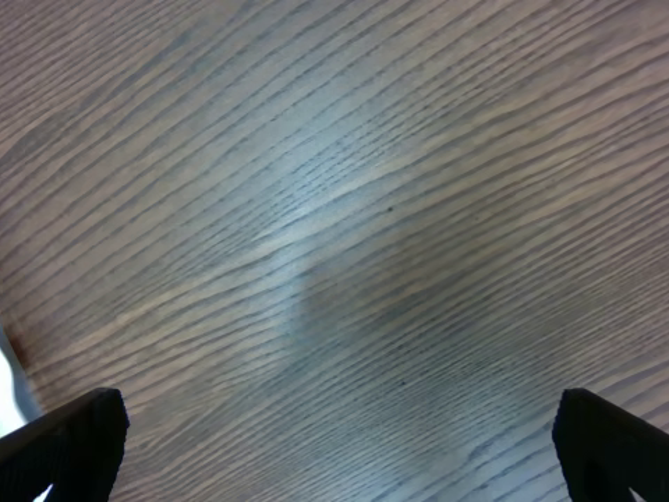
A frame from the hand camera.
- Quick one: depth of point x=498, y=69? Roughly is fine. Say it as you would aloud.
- Nine inches
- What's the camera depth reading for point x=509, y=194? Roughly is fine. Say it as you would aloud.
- Ten inches
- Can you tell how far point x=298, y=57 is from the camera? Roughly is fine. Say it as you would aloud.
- Ten inches
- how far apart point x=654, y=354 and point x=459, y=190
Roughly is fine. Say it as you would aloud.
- Six inches
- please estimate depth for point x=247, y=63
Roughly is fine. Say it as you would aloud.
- Ten inches
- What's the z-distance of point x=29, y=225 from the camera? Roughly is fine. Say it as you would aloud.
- Ten inches
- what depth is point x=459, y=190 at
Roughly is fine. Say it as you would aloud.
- Ten inches
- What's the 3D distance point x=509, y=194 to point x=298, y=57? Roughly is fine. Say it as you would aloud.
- Five inches
